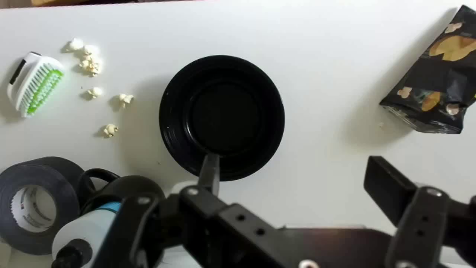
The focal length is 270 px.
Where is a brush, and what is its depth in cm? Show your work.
Pixel: (37, 85)
Opposite edges: (14, 108), (50, 57)
Span in pixels = sqrt((50 - 14)^2 + (108 - 57)^2) = 62 px
Physical span: about 10.4 cm
Distance = focal length * physical span / span in pixels = 270 * 10.4 / 62 = 45.3 cm
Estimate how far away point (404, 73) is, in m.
0.41
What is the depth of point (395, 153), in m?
0.43
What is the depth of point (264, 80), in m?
0.38
